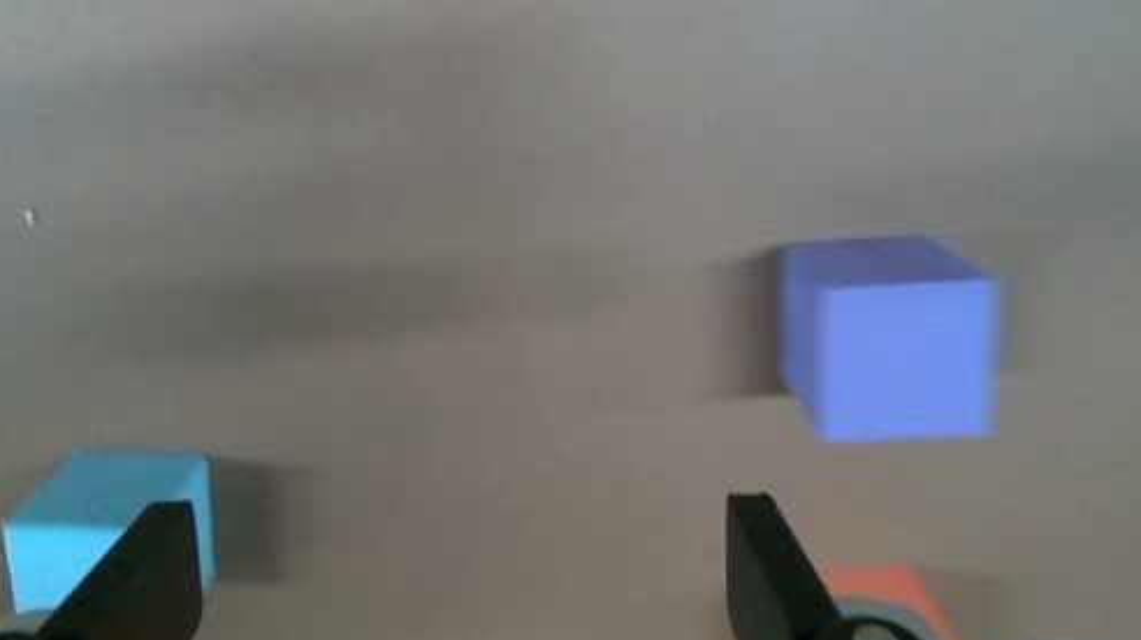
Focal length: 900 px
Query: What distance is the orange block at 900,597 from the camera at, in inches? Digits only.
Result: 15.5
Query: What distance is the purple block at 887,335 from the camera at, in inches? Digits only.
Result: 12.6
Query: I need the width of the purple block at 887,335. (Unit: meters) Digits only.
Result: 0.084
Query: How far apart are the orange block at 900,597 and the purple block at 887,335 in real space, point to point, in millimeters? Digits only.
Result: 153
